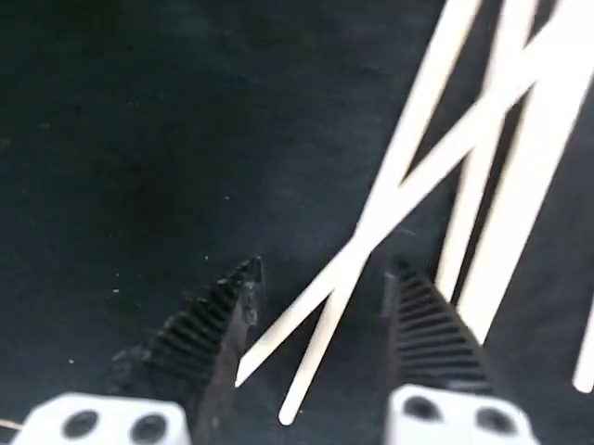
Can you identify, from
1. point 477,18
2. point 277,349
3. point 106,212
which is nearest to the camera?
point 477,18

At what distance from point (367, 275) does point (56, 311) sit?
105 millimetres

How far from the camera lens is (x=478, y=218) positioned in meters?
0.118

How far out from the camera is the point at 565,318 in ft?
0.444

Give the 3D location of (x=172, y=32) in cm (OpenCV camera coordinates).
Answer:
(-2.8, -4.3, 9.9)

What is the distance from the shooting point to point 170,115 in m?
0.109

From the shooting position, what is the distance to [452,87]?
10.2 cm

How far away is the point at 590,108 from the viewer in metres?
0.103

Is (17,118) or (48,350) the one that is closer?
(17,118)

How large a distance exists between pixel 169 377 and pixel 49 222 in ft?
0.231

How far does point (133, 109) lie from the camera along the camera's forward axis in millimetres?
109

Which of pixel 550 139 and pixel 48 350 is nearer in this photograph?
pixel 550 139

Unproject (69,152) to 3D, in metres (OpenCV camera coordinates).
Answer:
(-0.061, -0.017, 0.116)

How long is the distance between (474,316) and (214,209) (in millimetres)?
89

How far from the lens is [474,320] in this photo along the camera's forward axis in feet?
0.447

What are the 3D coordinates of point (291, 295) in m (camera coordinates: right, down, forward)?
(0.000, 0.025, 0.135)

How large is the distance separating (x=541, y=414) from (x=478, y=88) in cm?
13.1

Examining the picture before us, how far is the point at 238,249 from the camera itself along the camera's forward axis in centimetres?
12.8

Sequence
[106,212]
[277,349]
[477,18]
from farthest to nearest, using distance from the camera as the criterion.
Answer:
[277,349] > [106,212] > [477,18]

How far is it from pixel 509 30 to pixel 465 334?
2.71 inches

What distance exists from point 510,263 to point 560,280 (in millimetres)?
18

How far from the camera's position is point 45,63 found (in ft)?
0.342

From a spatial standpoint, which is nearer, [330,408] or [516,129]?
[516,129]
